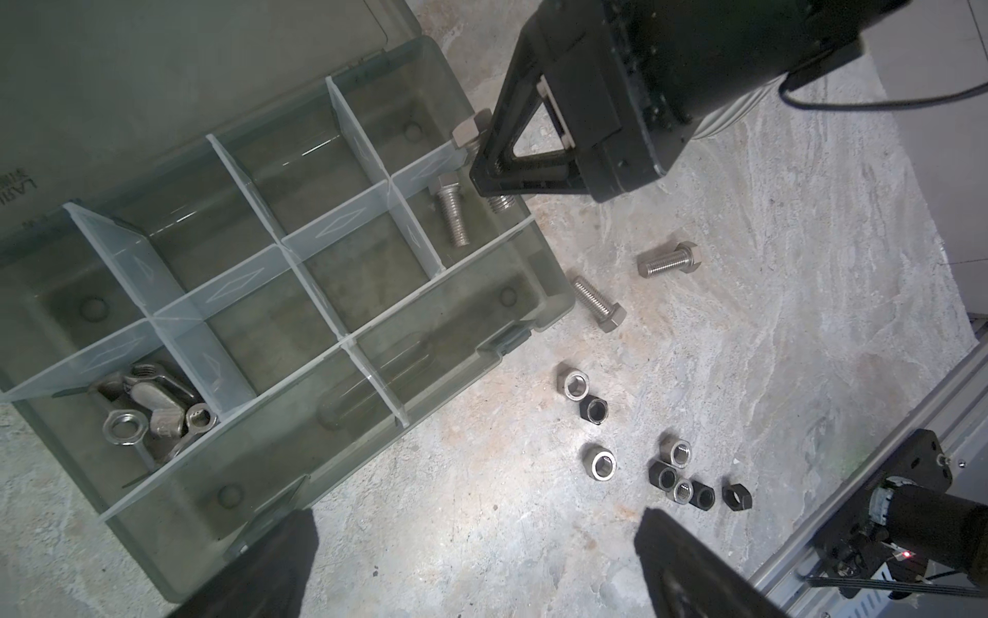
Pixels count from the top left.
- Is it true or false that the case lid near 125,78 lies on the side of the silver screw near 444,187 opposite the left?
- False.
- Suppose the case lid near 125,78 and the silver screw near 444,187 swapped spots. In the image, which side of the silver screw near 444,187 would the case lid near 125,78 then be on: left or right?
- Right.
